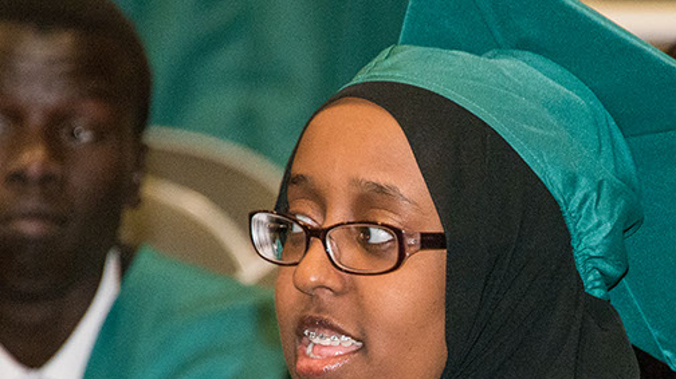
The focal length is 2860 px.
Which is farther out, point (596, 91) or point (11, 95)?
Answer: point (11, 95)
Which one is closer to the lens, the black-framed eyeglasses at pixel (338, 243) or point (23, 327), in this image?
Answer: black-framed eyeglasses at pixel (338, 243)
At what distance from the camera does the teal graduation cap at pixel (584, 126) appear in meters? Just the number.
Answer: 1.65
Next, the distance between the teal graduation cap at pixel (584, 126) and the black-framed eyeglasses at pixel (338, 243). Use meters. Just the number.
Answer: 0.17
